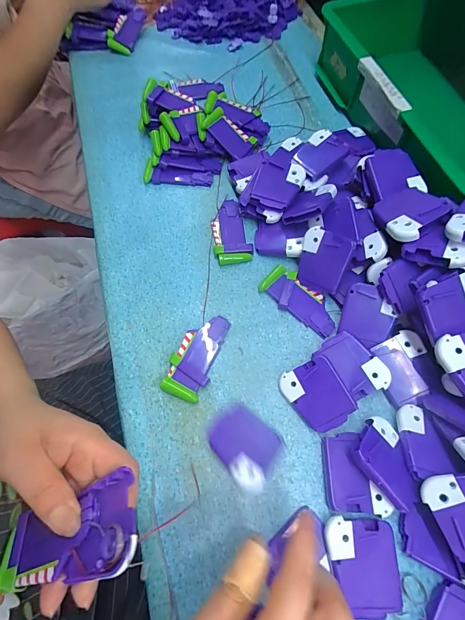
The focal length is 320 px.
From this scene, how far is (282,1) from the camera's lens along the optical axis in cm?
55.0

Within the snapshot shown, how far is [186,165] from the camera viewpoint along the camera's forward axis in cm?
42.2

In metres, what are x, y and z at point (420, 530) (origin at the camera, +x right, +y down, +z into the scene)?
(0.148, 0.173, 0.255)

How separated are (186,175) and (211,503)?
14.77 inches

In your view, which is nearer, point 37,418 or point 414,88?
point 37,418

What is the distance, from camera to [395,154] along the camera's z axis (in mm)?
340

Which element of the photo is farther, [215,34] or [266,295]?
[215,34]

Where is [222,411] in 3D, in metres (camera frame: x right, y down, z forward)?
(-0.010, 0.096, 0.308)

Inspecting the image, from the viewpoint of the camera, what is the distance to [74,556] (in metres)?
0.194

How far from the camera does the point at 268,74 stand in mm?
499

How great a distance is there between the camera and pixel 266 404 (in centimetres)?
31.0

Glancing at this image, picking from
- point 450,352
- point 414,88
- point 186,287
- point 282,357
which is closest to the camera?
point 450,352

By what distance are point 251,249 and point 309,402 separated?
0.178m

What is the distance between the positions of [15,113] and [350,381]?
615mm

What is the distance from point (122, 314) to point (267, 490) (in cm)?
22.5

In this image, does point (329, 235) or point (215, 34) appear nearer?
point (329, 235)

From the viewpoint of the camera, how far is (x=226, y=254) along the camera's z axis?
1.215 feet

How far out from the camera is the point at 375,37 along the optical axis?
1.563 ft

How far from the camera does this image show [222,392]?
317 millimetres

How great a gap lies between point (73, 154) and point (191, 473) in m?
0.709

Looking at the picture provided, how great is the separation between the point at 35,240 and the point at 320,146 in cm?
74.2

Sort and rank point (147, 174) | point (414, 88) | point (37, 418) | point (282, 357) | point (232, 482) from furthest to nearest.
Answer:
point (414, 88), point (147, 174), point (282, 357), point (232, 482), point (37, 418)

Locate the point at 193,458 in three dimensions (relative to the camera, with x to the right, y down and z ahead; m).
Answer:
(-0.035, 0.134, 0.294)
